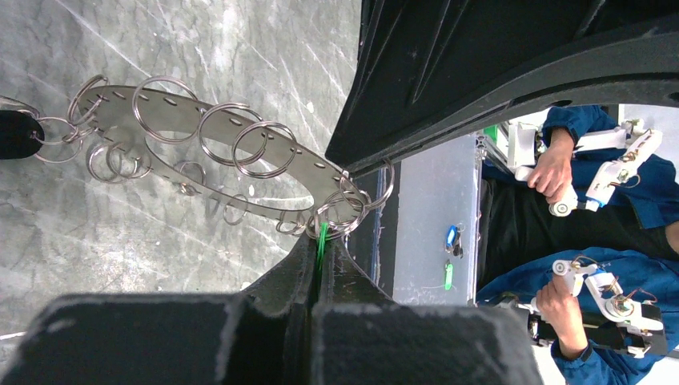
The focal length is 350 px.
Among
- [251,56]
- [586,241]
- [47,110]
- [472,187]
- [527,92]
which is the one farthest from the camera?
[586,241]

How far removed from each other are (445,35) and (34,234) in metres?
0.206

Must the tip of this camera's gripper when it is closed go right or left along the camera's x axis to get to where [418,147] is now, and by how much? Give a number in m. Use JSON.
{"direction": "right", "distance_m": 0.035}

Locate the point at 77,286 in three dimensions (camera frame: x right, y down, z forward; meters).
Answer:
(-0.140, 0.049, 0.183)

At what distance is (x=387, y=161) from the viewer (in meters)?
0.133

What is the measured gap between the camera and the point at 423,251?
1.840 ft

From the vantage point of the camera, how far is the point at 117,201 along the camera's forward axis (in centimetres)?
19.8

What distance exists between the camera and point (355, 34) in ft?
1.291

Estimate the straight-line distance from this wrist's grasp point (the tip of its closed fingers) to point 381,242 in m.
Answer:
0.300

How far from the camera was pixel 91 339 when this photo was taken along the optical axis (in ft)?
0.104

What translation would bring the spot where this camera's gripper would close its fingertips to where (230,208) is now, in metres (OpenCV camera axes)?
(-0.076, -0.007, 0.112)

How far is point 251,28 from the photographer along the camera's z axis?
273 mm

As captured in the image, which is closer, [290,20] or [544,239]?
[290,20]

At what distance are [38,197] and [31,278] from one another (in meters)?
0.040

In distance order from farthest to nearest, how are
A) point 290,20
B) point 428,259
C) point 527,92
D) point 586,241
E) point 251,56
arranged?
point 586,241 → point 428,259 → point 290,20 → point 251,56 → point 527,92

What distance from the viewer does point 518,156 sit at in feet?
3.340

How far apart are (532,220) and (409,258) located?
72.7 centimetres

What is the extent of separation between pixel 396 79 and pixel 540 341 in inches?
43.91

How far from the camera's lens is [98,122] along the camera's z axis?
153 mm

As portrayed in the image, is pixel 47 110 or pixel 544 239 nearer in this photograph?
pixel 47 110

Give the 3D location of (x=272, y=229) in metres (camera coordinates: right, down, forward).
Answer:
(-0.057, 0.030, 0.297)

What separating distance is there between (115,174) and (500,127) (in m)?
0.976

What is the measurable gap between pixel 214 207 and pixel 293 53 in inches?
6.23

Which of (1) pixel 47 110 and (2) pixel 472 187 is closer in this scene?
(1) pixel 47 110

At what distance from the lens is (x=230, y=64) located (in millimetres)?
258

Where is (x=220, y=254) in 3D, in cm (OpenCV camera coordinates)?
(-8.7, 4.4, 25.5)

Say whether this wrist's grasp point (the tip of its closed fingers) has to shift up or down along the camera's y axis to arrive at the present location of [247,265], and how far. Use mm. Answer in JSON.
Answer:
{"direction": "down", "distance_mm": 39}
